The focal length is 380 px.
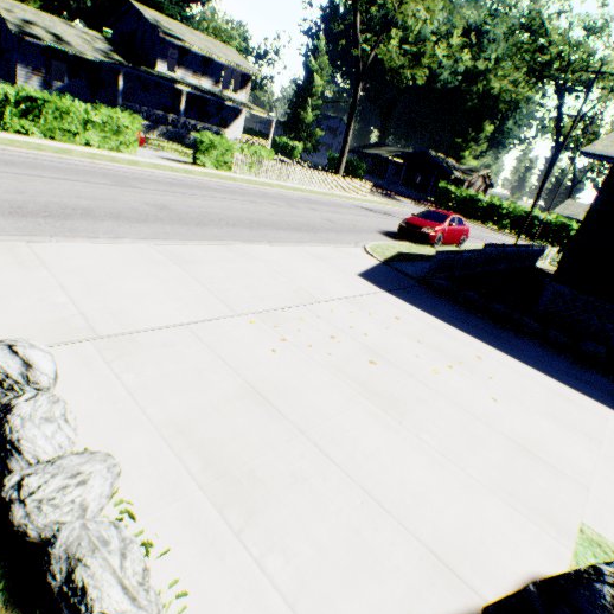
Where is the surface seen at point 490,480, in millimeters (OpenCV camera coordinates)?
(2043, 1937, 4211)

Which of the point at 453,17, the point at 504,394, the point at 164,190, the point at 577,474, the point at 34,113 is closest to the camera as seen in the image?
the point at 577,474

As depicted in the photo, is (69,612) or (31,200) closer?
(69,612)

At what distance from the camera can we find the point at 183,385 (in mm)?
4317

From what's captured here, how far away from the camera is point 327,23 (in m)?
71.5

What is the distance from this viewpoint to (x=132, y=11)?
116 feet

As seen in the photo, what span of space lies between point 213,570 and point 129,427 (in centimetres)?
155

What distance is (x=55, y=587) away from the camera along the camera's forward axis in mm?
2127

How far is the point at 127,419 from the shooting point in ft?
12.0

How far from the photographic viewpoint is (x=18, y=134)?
1621cm

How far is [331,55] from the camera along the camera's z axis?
75.4 m

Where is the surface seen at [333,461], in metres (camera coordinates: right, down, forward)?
(0.27, 1.57, 3.86)

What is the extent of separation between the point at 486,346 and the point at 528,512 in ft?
14.8

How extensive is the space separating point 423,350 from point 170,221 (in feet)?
24.2

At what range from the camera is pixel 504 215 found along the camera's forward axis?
4107cm

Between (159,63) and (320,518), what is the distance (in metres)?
40.5

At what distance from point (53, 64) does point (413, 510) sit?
38307 mm

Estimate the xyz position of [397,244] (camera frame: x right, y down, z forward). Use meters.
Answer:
(3.79, -2.59, 15.76)

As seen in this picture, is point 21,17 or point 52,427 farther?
point 21,17

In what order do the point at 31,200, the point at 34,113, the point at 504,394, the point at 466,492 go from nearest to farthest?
the point at 466,492 → the point at 504,394 → the point at 31,200 → the point at 34,113

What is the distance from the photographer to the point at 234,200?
15.5 m

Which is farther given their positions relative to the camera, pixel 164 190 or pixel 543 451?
pixel 164 190

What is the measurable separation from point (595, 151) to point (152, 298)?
35.7 ft
